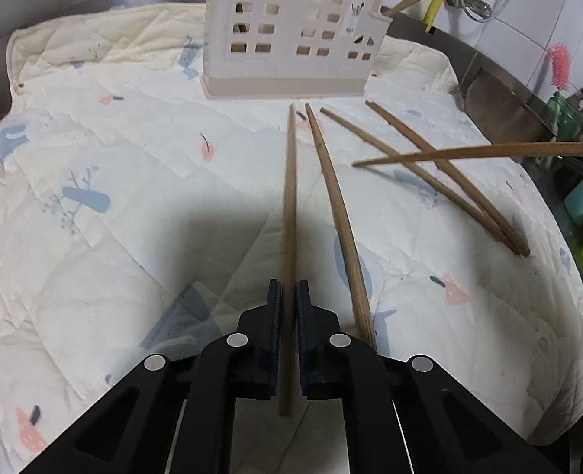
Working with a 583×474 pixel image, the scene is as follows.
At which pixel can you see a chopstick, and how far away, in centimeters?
(290, 201), 16.6 centimeters

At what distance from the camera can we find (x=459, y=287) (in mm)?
156

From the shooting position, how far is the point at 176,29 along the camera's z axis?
0.217 meters

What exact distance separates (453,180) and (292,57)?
19.4 centimetres

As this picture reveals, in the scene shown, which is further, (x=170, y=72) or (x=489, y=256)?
(x=170, y=72)

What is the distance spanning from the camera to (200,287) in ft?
0.416

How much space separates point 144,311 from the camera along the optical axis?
0.113 m

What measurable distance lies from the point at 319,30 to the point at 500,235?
0.254 m

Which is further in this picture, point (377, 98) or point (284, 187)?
point (377, 98)

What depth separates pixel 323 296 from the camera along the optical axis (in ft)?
0.449

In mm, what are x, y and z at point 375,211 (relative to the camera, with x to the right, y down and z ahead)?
(58, -18, 178)

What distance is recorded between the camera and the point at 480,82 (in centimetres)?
29.2

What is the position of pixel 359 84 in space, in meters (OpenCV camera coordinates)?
(0.081, -0.178, 0.270)

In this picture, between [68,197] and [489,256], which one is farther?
[489,256]

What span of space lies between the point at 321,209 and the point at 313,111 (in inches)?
4.77

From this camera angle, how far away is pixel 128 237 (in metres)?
0.131

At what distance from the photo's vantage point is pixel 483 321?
14.4 cm

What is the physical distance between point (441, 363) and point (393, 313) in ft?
0.147
